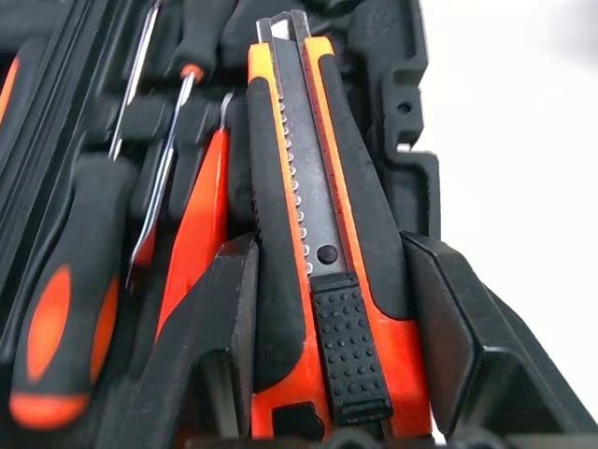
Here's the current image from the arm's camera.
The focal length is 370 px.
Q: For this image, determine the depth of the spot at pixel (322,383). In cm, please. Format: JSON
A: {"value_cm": 8}
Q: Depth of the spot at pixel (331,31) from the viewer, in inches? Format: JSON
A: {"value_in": 6}
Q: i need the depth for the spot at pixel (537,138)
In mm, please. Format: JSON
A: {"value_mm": 153}
